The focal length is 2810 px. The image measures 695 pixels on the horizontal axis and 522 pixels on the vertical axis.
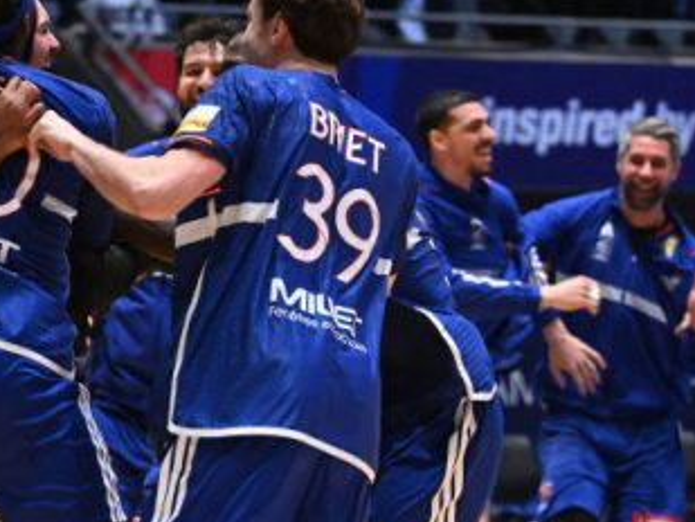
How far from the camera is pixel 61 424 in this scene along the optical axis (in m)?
6.00

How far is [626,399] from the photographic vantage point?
34.5 feet

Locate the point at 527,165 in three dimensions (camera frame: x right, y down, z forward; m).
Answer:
(1.18, -0.62, 18.39)

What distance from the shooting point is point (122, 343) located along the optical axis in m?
7.64

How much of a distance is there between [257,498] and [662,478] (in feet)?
16.1

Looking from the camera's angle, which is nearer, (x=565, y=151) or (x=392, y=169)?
(x=392, y=169)

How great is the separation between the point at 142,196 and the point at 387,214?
0.68 m

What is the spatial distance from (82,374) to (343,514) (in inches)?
78.1

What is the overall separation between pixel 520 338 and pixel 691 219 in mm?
8995

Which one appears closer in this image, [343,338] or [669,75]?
[343,338]

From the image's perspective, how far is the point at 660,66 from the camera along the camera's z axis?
19034mm

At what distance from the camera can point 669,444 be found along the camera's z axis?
10529 mm

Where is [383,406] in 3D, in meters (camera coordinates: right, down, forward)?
(0.09, 0.37, 7.14)

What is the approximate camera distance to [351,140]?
5.96 meters

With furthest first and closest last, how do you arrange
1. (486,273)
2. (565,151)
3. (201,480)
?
(565,151) > (486,273) > (201,480)

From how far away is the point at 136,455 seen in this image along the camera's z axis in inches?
296

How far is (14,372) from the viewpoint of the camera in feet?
19.5

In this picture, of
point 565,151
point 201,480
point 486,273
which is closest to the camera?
point 201,480

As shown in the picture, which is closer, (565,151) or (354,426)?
(354,426)

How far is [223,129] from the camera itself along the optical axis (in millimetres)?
5761

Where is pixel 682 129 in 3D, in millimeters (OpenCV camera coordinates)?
(2253, -884, 18946)

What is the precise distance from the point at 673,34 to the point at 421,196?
1106cm

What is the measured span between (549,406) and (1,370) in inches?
199
